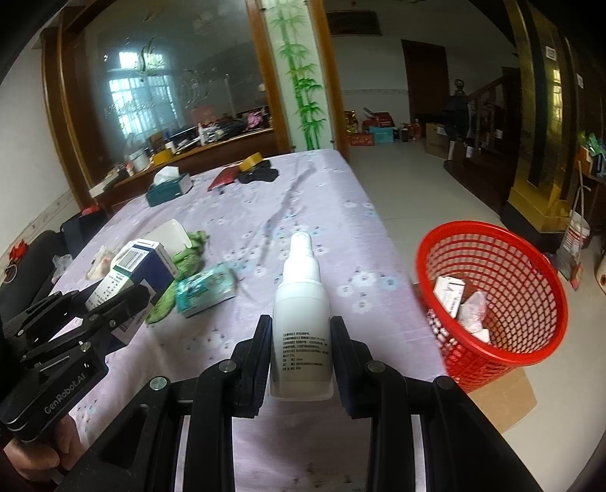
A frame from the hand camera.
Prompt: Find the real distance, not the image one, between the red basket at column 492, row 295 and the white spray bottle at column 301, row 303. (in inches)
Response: 12.7 inches

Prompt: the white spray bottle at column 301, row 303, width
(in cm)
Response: 2.9 centimeters

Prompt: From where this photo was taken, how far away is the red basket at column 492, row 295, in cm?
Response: 25.3 centimeters

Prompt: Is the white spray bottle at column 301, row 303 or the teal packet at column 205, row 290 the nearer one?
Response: the white spray bottle

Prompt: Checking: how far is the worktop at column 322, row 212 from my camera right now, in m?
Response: 0.377 meters

